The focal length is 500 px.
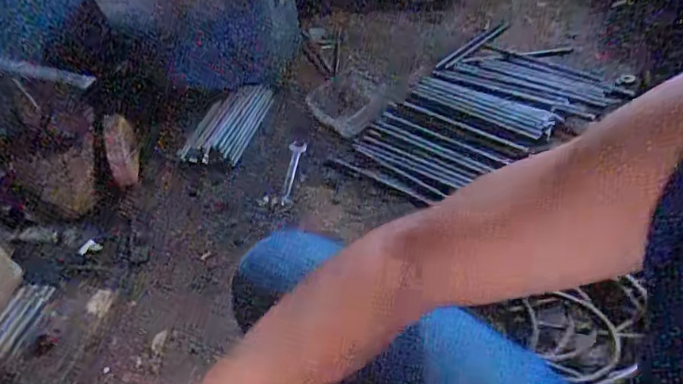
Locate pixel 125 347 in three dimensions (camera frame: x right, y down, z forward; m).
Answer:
(-0.400, 0.288, 0.921)

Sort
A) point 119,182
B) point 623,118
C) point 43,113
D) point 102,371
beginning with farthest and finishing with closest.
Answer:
point 119,182 > point 43,113 > point 102,371 > point 623,118

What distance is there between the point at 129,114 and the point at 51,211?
0.290 metres

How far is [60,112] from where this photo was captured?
1.067 meters

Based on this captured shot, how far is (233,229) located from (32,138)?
0.483 metres

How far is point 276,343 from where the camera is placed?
950 millimetres

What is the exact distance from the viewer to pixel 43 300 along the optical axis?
98.8cm

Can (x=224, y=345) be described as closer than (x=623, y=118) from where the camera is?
No

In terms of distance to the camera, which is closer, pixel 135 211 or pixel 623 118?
pixel 623 118

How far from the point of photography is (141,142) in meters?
1.189

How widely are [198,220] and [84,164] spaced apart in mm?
289

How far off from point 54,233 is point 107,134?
10.43 inches

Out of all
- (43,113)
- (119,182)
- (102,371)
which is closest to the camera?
(102,371)

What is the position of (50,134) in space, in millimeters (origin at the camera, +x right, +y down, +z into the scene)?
(-646, -126, 1095)

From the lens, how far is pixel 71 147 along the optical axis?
3.669 feet

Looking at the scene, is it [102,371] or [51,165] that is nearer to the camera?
[102,371]

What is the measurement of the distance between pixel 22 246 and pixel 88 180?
20.0 centimetres

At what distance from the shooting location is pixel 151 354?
92.6 cm

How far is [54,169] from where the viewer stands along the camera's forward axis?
1129mm

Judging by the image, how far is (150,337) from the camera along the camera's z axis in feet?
3.060

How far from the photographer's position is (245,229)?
44.85 inches

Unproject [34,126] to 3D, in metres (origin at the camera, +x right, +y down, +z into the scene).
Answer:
(-0.668, -0.143, 1.074)

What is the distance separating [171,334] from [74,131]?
1.662ft
